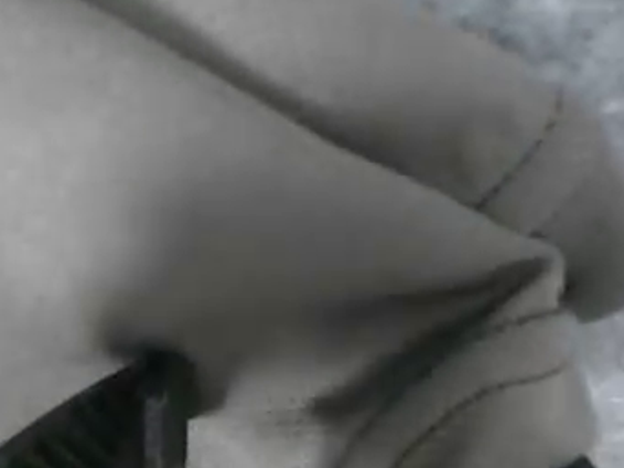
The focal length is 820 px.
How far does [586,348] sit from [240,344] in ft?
0.149

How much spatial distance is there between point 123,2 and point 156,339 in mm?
46

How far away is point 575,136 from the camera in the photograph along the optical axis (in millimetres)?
94

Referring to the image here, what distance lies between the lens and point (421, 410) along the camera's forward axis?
4.24 inches

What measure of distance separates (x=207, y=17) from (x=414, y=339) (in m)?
0.048

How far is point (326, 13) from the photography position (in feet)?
0.283

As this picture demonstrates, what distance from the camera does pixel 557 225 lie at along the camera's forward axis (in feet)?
0.320

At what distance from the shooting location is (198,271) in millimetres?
103

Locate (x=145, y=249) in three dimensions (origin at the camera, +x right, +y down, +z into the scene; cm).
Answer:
(-2.1, 0.2, 10.2)

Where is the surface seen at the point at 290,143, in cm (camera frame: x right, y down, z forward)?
(-0.2, -1.0, 9.3)

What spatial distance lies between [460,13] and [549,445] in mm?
51

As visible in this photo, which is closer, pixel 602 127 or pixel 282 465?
pixel 602 127

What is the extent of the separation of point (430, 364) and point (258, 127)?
0.039 m

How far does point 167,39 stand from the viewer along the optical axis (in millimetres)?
89

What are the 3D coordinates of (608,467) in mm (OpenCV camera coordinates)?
(43, 34, 124)

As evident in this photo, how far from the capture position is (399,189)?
0.095m

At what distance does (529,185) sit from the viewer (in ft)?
0.312

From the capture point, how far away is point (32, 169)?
9.6 cm
